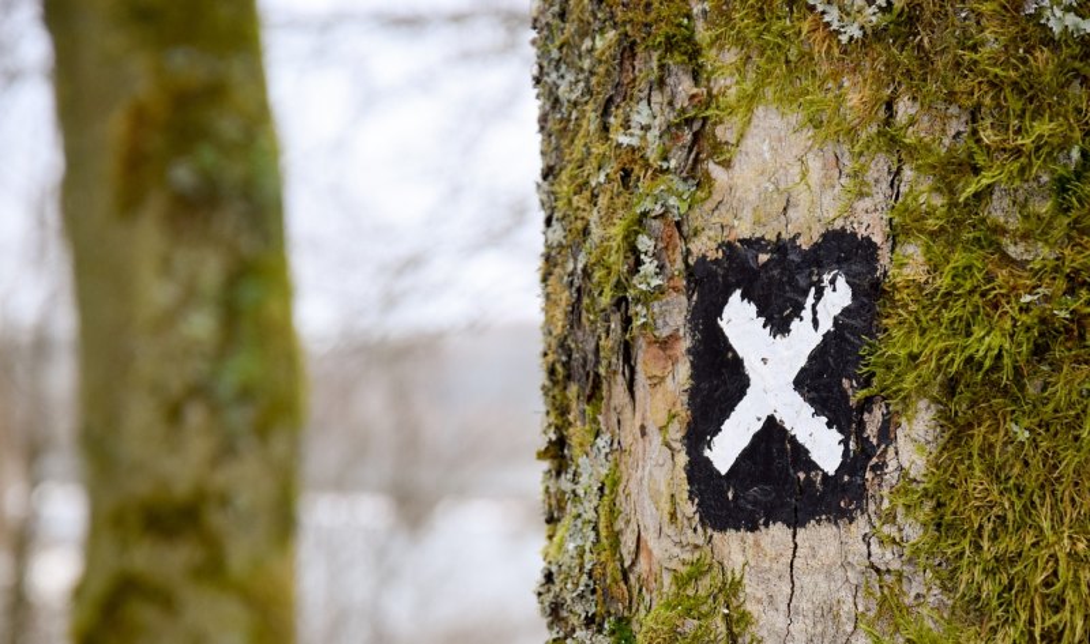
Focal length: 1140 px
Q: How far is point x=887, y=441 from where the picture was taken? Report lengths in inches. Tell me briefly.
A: The distance from the camera to point x=887, y=441 is 21.3 in.
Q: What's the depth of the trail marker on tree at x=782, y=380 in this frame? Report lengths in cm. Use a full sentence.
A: The estimated depth of the trail marker on tree at x=782, y=380 from the camera is 56.0 cm.
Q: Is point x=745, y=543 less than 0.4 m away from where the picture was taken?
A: no
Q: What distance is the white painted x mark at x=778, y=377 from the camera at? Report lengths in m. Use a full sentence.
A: Along the camera's viewing axis, the white painted x mark at x=778, y=377 is 0.561 m out.
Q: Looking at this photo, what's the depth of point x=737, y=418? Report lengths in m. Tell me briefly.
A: The camera sees point x=737, y=418 at a depth of 0.571 m.
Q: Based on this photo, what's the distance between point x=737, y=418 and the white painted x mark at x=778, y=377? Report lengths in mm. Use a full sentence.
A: The real-world distance between point x=737, y=418 and the white painted x mark at x=778, y=377 is approximately 29 mm.
